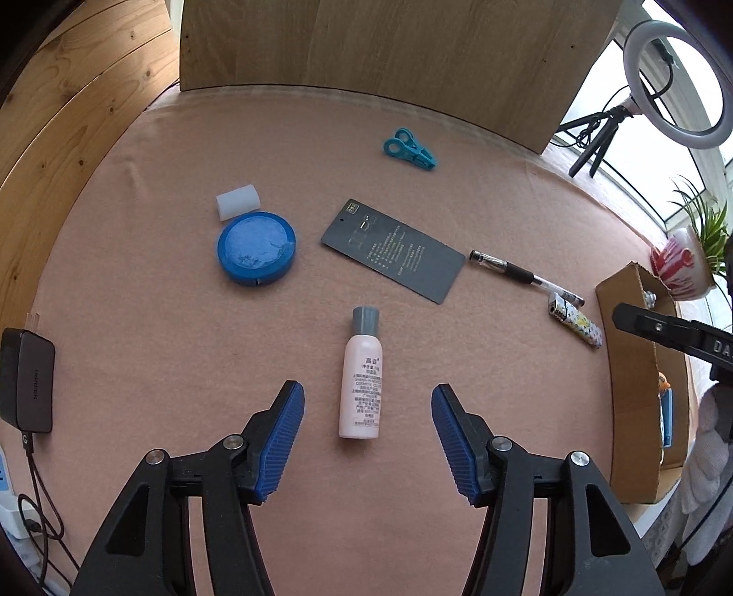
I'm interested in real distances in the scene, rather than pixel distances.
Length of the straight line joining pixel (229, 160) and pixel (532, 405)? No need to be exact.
12 inches

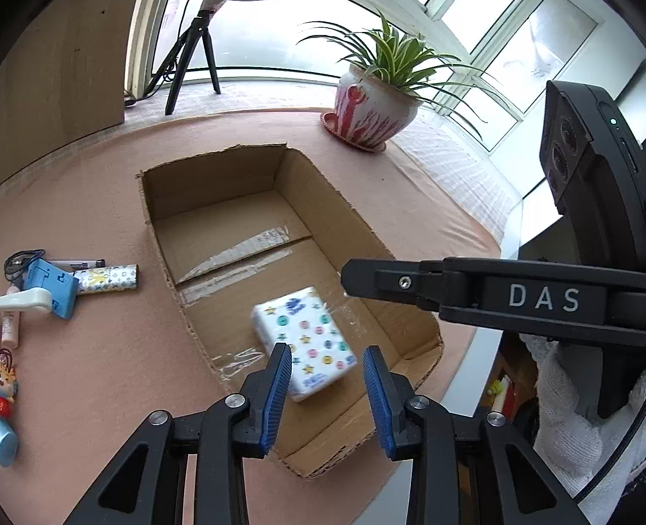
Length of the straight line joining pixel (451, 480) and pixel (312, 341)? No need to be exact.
6 inches

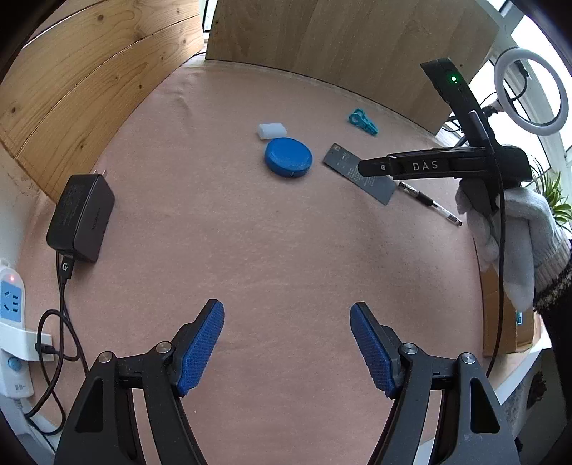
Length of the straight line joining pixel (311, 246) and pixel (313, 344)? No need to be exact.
3 inches

